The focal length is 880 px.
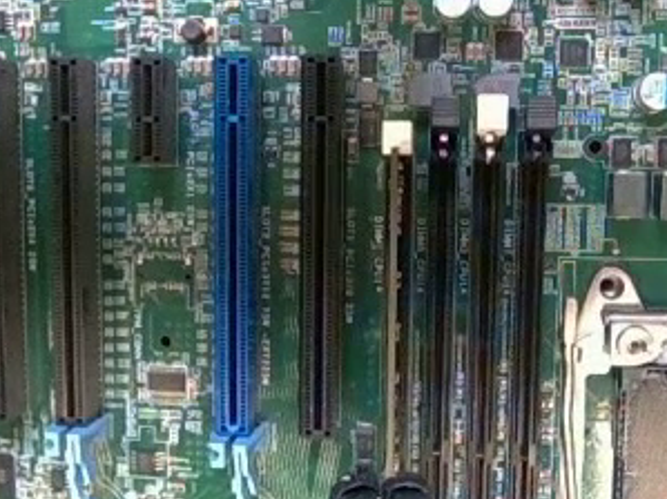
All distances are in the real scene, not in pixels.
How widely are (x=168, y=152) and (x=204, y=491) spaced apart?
8.5 cm

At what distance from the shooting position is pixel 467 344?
0.677ft

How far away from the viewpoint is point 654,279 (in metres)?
0.203

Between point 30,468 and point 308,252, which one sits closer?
point 308,252

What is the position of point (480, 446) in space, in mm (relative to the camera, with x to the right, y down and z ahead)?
(35, 47, 208)

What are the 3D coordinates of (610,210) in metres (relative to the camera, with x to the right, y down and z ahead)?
(0.062, -0.009, 0.200)

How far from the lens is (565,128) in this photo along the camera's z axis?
20.2 centimetres

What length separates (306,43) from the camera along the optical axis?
0.677ft

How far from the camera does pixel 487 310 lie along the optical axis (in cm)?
20.4

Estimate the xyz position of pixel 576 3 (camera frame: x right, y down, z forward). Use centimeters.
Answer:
(5.5, -5.6, 19.9)

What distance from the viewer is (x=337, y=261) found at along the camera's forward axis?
207 millimetres

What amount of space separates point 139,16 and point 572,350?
0.129m

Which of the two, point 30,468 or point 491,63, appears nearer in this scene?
point 491,63

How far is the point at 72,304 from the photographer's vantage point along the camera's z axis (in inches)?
8.30

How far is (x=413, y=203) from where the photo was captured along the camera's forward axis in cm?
20.4

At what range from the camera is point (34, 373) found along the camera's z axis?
0.222 metres

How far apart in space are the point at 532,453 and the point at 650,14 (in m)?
0.104

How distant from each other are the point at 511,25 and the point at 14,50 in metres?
0.120

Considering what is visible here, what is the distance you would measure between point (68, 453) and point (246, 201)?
2.95 inches

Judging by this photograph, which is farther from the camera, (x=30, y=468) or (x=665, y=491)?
(x=30, y=468)

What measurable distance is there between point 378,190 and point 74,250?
7.4 centimetres
